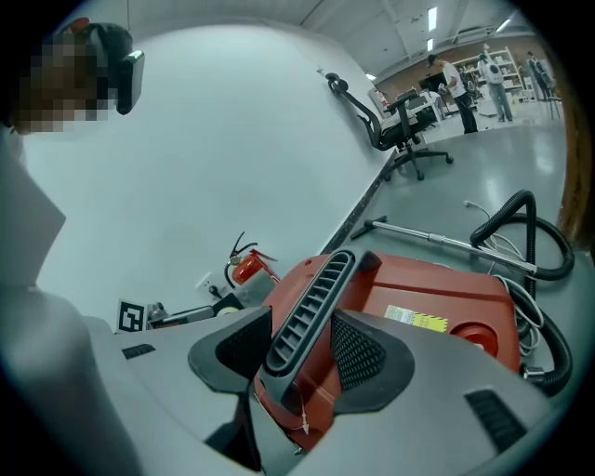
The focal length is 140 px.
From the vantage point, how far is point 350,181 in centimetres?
97.3

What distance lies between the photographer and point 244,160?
0.572 m

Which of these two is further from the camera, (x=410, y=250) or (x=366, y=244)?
(x=366, y=244)

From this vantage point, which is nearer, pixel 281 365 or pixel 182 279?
pixel 281 365

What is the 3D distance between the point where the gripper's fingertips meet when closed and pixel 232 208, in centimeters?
55.8

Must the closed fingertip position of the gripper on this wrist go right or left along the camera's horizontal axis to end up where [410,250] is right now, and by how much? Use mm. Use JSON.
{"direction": "right", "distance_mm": 503}

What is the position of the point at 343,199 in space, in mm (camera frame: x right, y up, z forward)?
(298, 268, 925)

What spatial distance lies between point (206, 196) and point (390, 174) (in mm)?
1585

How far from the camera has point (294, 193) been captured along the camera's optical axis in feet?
2.351

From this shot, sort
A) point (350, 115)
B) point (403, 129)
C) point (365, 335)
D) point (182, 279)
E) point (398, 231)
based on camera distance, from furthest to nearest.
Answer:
point (350, 115)
point (403, 129)
point (398, 231)
point (182, 279)
point (365, 335)

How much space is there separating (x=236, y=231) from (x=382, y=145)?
4.291 feet

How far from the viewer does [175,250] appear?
17.03 inches

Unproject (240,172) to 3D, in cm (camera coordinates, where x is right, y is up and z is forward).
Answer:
(-26.9, 29.5, 56.7)

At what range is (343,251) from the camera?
0.402 ft

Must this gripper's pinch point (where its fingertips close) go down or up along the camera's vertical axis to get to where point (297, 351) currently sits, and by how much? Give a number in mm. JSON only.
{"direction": "down", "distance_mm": 21}

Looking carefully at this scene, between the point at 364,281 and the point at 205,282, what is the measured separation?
585 mm

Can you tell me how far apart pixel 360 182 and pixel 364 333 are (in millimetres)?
1193

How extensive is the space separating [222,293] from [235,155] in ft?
1.995

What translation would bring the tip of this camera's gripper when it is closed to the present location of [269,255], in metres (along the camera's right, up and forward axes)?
(-0.139, -0.027, 0.535)

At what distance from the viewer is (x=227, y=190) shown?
0.540 metres

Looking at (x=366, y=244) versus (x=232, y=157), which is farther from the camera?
(x=366, y=244)

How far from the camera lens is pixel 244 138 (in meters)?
0.567

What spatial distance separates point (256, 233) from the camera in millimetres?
610

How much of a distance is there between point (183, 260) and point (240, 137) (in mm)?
605

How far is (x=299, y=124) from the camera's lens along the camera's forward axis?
733 millimetres

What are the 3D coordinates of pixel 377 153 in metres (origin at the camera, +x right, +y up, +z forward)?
(0.841, 0.916, 1.271)

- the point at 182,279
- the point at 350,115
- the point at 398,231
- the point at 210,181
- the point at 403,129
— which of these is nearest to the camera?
the point at 182,279
